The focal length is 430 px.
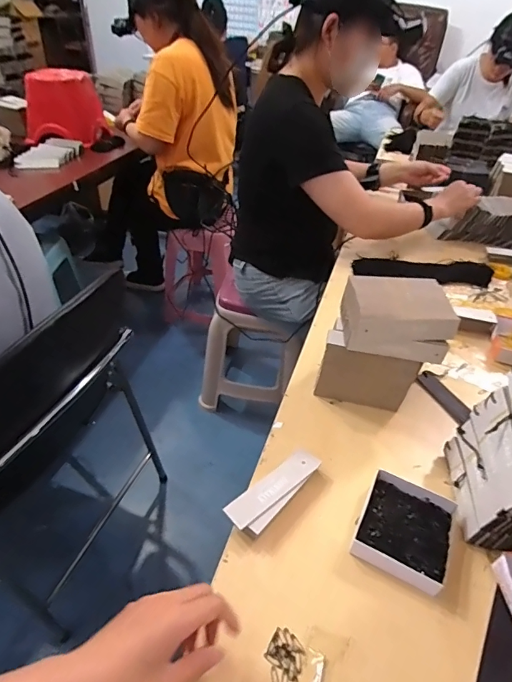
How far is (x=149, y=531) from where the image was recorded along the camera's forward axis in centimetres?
120.2

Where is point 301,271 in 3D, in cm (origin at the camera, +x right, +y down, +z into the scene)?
(13.2, -20.0, 123.0)

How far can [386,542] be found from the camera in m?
0.46

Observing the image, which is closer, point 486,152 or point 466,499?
point 466,499

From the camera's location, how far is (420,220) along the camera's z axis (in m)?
0.95

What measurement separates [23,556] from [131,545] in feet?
0.90

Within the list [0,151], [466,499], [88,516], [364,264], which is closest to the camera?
[466,499]

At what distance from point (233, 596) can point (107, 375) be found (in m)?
0.69

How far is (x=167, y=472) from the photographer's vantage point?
135.0 centimetres

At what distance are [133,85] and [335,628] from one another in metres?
2.10

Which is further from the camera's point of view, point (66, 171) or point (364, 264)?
point (66, 171)

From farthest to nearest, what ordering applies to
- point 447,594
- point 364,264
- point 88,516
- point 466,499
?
point 88,516
point 364,264
point 466,499
point 447,594

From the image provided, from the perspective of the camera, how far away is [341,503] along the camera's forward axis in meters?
0.51

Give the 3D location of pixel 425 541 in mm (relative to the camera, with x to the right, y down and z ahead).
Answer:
(186, 220, 462)

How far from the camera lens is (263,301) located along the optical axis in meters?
1.18

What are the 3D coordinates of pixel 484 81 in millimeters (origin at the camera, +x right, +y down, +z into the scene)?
(1013, -1151, 1901)

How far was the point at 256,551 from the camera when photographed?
461 mm

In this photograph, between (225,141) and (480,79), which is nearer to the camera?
(225,141)

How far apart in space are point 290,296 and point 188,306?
870 millimetres

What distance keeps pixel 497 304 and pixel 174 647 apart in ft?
2.72

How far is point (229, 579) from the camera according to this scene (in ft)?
1.43

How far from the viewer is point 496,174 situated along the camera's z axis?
127.7 cm

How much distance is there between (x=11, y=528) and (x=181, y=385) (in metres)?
0.75
